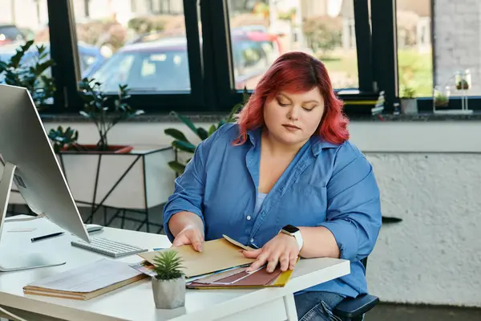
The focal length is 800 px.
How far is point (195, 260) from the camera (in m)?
1.938
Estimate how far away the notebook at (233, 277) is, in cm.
178.9
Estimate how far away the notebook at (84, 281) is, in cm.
184.8
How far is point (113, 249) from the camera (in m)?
2.246
